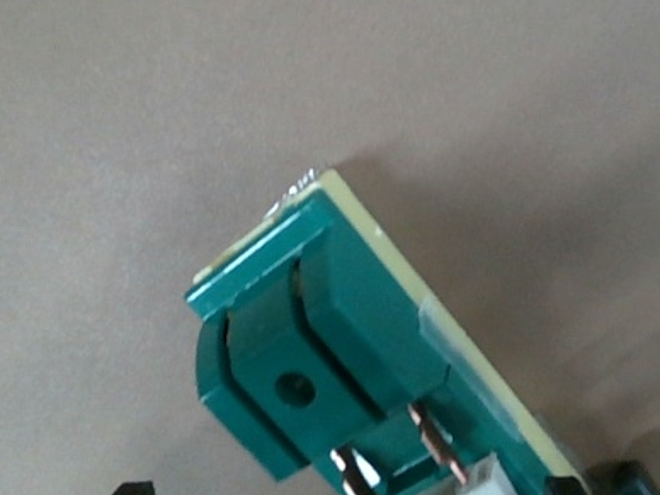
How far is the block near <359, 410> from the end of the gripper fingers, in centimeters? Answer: Looks like 3.9 centimeters.
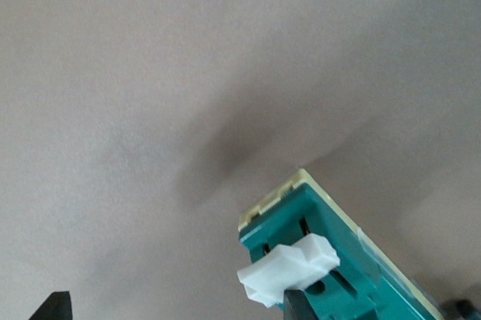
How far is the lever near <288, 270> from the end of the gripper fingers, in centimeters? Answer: Looks like 5.3 centimeters.
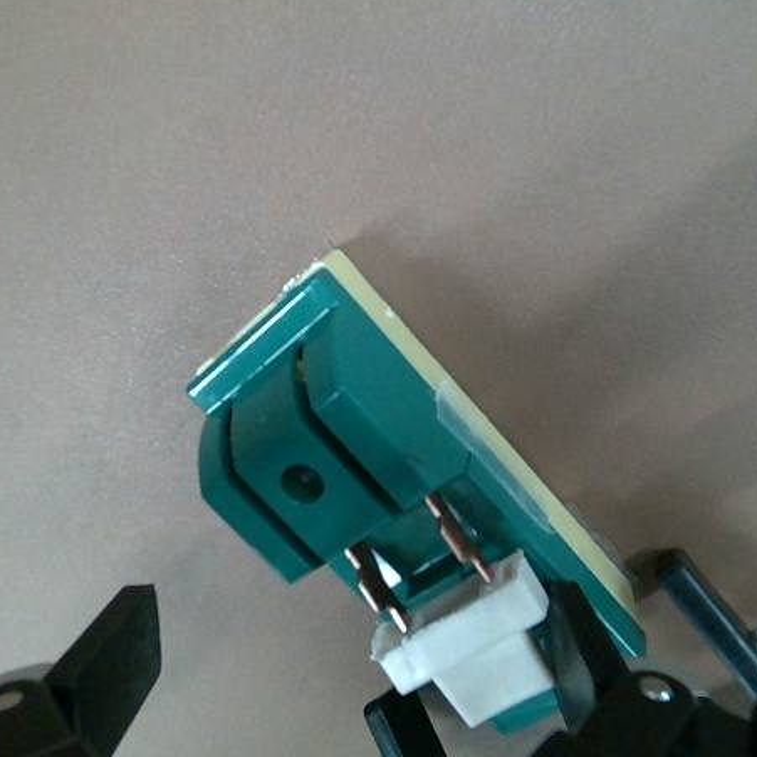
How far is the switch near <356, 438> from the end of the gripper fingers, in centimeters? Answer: Looks like 6.3 centimeters.
